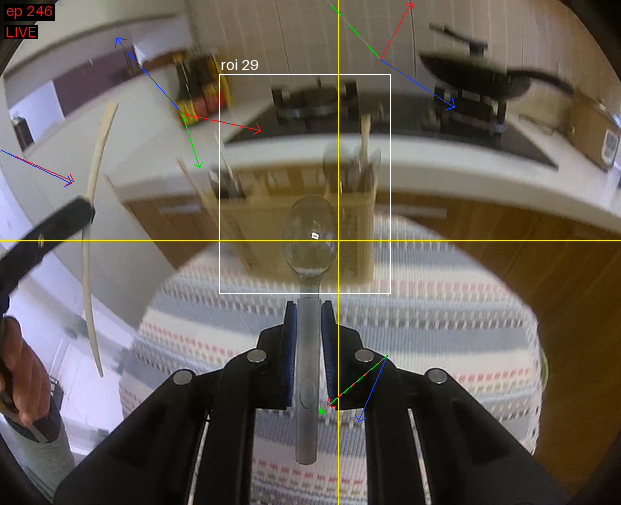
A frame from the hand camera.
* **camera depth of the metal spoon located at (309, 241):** 5.0 inches.
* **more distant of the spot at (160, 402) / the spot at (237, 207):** The spot at (237, 207).
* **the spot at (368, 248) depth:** 10.1 inches.
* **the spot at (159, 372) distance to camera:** 10.5 inches.
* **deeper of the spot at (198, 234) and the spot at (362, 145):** The spot at (198, 234).
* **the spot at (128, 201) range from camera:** 19.5 inches.
